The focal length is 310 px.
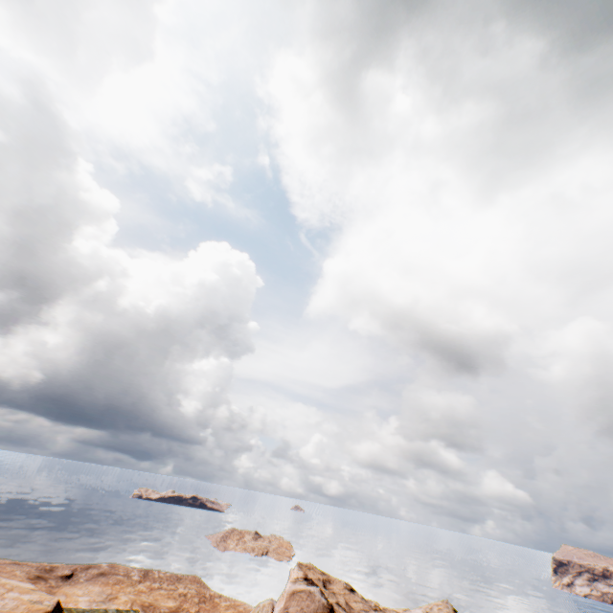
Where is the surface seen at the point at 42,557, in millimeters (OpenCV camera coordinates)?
(-50957, 48552, 59188)

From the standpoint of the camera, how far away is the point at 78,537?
74.8 metres

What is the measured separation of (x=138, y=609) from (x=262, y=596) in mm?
40510

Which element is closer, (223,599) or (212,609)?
(212,609)

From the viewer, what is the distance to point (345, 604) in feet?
130

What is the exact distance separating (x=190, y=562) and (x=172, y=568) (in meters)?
6.94

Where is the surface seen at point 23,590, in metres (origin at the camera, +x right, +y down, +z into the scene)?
(-23.79, 23.87, 25.77)

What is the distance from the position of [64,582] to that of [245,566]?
59.4m

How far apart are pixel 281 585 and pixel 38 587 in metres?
57.4

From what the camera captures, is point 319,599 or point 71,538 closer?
point 319,599

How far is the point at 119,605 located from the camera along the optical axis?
31.8 m

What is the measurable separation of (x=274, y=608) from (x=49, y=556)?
182 feet

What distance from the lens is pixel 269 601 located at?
36344 millimetres

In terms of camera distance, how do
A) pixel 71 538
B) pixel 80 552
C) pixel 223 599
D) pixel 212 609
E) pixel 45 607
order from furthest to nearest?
pixel 71 538 > pixel 80 552 > pixel 223 599 > pixel 212 609 > pixel 45 607

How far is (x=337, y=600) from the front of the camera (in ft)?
131

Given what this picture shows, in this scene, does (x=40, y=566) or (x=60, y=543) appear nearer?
(x=40, y=566)

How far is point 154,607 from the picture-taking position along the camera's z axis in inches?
1323

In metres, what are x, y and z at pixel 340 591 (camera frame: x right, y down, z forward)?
(5.34, 44.74, 48.12)

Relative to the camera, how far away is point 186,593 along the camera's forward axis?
38.4 m

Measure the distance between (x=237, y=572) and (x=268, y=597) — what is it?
48.2 ft

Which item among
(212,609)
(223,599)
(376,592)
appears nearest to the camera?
(212,609)

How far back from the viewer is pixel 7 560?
32000mm

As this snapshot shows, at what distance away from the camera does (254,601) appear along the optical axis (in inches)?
2309
